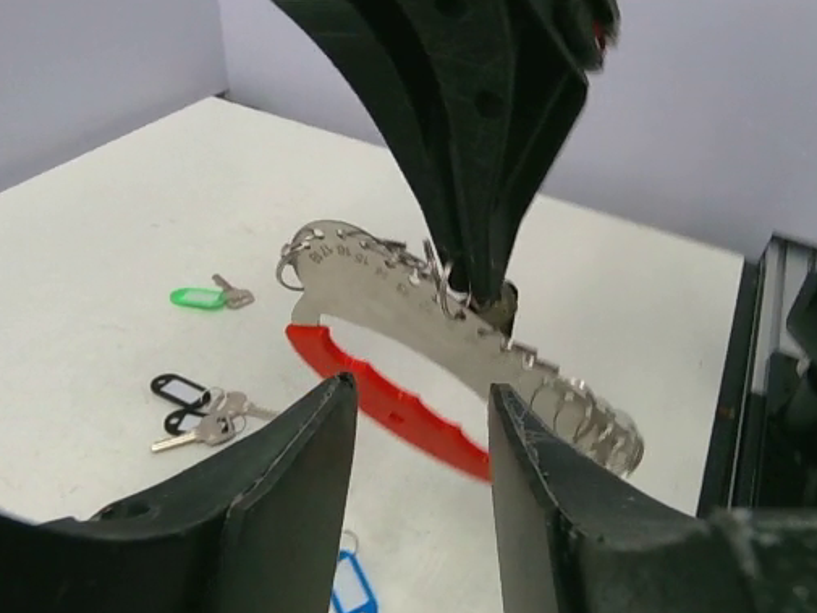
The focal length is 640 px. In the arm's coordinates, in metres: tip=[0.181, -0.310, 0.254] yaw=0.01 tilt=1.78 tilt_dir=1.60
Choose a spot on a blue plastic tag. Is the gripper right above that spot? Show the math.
Blue plastic tag: pixel (355, 604)
Spot straight below the gripper: below the picture
Error right in the picture ≈ -0.025 m
Error up in the picture ≈ 0.070 m
Picture right, in the arm's axes = (cos(yaw), sin(yaw)) = (cos(0.01), sin(0.01)) = (1.000, 0.010)
Picture up, in the arm's axes = (-sin(yaw), cos(yaw)) = (-0.010, 1.000)
Move = error right × picture right + error up × picture up = -0.025 × (1.000, 0.010) + 0.070 × (-0.010, 1.000) = (-0.026, 0.070) m
Target = tip + move = (0.181, -0.310) + (-0.026, 0.070) = (0.155, -0.240) m
Distance to move = √((-0.026)² + 0.070²) = 0.075 m
Lined up (within 0.02 m)? 0.075 ≥ 0.02, so no
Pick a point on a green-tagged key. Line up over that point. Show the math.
Green-tagged key: pixel (190, 296)
Spot straight below the gripper: below the picture
Error right in the picture ≈ -0.193 m
Error up in the picture ≈ 0.321 m
Picture right, in the arm's axes = (cos(yaw), sin(yaw)) = (cos(0.01), sin(0.01)) = (1.000, 0.010)
Picture up, in the arm's axes = (-sin(yaw), cos(yaw)) = (-0.010, 1.000)
Move = error right × picture right + error up × picture up = -0.193 × (1.000, 0.010) + 0.321 × (-0.010, 1.000) = (-0.196, 0.319) m
Target = tip + move = (0.181, -0.310) + (-0.196, 0.319) = (-0.015, 0.009) m
Distance to move = √((-0.196)² + 0.319²) = 0.374 m
Lined up to begin with (within 0.02 m)? 0.374 ≥ 0.02, so no
